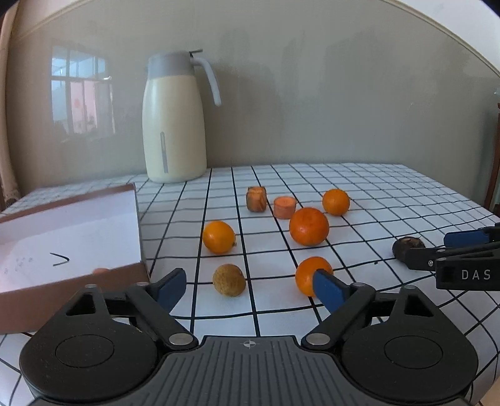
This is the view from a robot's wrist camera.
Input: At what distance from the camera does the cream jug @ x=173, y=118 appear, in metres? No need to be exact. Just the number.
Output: 0.40
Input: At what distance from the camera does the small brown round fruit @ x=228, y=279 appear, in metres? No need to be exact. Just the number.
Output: 0.18
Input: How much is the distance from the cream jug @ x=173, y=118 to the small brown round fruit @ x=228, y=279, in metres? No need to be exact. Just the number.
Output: 0.35
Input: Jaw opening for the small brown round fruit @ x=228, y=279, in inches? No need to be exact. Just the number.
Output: 1
